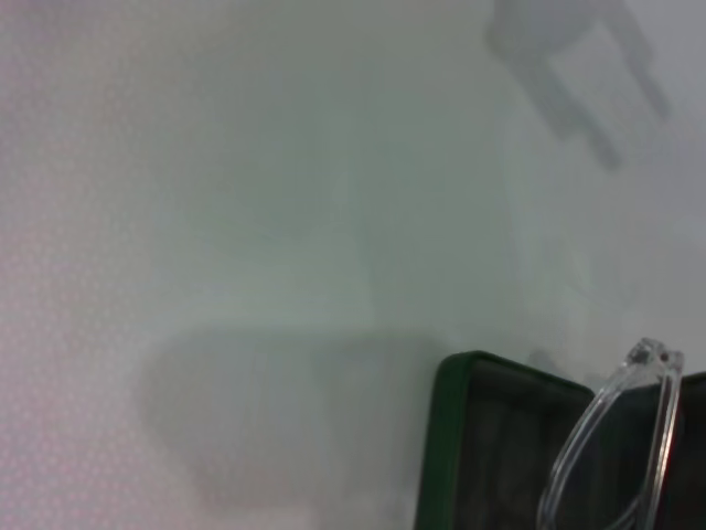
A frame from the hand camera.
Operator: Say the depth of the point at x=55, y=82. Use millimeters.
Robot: 185 millimeters.
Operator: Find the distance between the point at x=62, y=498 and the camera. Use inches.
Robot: 6.4 inches.
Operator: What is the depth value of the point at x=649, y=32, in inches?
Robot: 13.8 inches.
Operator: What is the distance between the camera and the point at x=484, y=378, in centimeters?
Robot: 22.5 centimeters.
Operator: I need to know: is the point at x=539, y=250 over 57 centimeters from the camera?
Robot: No.
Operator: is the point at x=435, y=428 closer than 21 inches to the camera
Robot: Yes.
